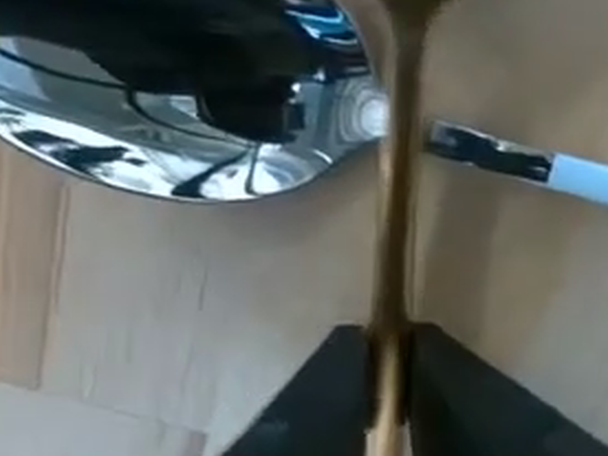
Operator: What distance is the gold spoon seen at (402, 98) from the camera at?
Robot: 3.5 in.
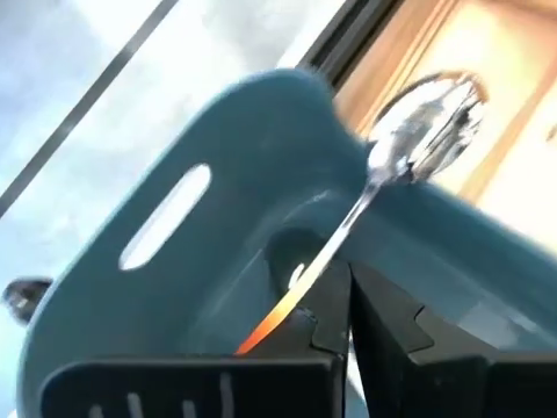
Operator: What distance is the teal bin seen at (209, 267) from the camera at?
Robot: 7.1 in.
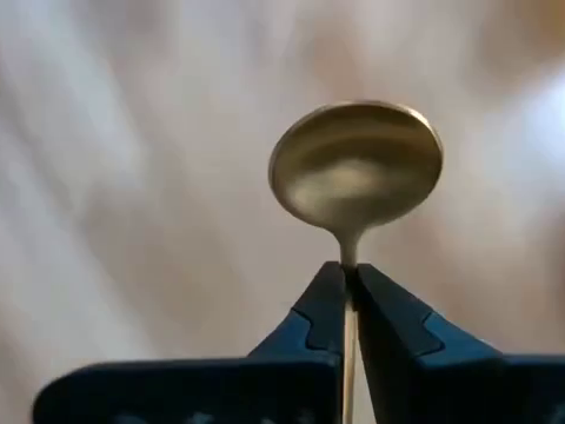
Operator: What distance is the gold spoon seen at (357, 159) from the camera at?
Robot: 3.6 in.
